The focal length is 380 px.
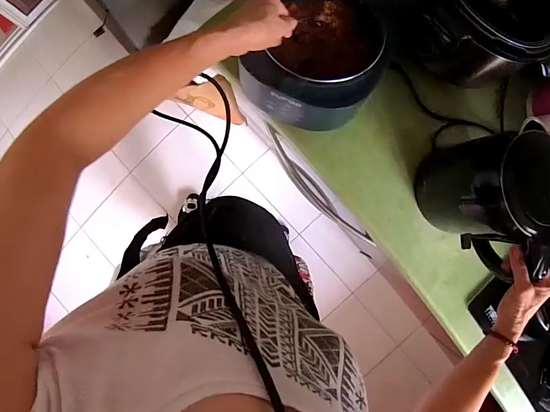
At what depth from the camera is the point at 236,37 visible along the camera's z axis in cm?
34.9

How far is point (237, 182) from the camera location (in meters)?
1.303

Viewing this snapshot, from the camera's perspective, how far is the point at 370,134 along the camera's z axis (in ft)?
2.081

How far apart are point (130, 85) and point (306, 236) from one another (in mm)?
1105

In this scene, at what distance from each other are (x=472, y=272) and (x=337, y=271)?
29.52 inches

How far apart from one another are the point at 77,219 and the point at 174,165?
1.433 ft

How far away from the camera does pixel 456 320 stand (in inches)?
24.81

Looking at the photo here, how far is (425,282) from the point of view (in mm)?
626

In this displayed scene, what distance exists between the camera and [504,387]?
2.020 ft

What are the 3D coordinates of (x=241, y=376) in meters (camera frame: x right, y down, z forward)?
(-0.020, 0.097, 0.198)

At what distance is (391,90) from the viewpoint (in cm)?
62.3

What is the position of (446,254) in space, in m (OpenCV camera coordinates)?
(0.308, 0.080, 0.621)

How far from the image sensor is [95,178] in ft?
4.069

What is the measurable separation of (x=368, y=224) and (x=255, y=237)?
0.220 metres

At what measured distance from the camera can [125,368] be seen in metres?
0.165

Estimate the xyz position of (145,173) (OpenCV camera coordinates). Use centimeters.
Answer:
(-47.4, -12.8, 133.0)
